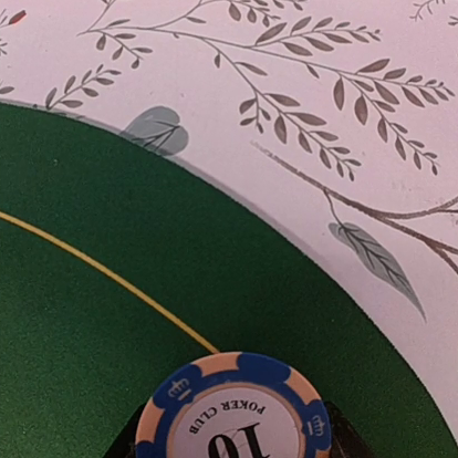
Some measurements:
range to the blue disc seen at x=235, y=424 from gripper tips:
3.1 centimetres.
